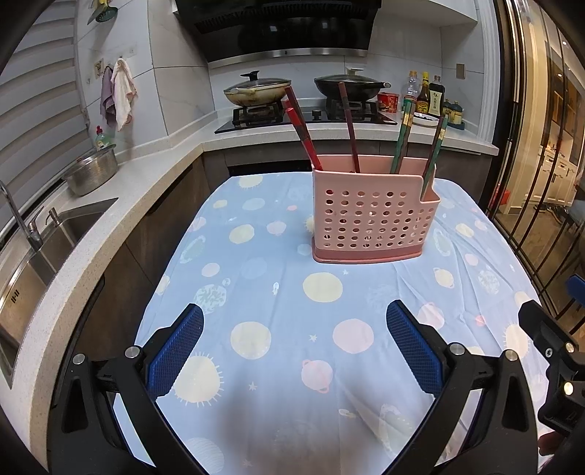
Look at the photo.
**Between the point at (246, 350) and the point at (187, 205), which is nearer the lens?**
The point at (246, 350)

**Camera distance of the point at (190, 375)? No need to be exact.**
21 centimeters

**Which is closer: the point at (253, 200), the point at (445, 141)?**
The point at (253, 200)

